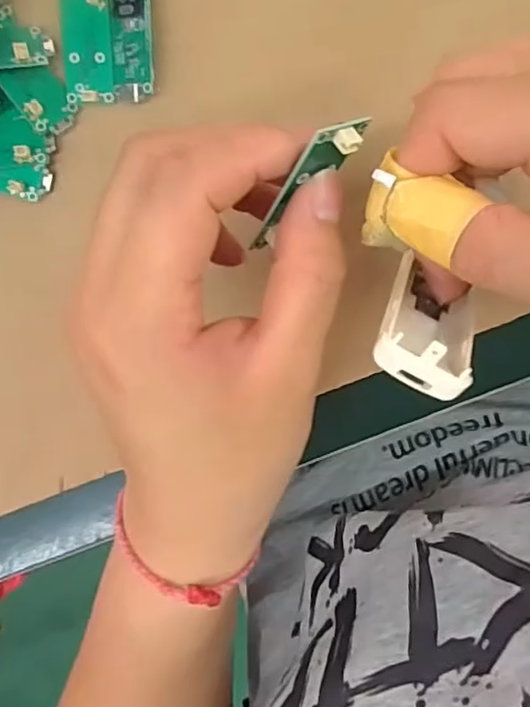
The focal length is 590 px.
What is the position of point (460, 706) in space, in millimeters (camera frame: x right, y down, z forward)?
(56, 99, 176)

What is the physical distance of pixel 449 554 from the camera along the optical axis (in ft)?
0.71

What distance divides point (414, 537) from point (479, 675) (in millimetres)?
54

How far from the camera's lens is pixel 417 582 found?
213mm

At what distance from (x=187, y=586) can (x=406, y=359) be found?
9.7cm

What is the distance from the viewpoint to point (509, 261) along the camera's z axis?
12.3 cm

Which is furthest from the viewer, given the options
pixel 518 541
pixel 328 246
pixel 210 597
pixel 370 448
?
pixel 370 448

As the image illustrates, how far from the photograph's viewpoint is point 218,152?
131 mm

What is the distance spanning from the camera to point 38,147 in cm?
23.8

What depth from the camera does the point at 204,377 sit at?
146 mm

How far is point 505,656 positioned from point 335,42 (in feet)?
0.78

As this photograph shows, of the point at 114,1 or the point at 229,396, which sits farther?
the point at 114,1

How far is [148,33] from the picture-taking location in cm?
22.0

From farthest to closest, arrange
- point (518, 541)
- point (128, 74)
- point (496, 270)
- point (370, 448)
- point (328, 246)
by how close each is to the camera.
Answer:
point (370, 448) → point (128, 74) → point (518, 541) → point (328, 246) → point (496, 270)

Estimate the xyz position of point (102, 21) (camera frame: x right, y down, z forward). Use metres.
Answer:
(-0.064, -0.133, 0.225)

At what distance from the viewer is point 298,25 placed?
239 millimetres

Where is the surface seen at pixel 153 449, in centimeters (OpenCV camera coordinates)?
(-2.8, 2.4, 16.0)

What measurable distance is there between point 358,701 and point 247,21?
0.832ft

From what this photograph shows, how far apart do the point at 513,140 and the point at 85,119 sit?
18.0 cm

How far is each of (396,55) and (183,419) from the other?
18.7 centimetres

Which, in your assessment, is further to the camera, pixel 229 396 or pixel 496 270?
pixel 229 396

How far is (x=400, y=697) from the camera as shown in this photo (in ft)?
0.61

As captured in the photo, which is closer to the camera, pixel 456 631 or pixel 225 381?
pixel 225 381
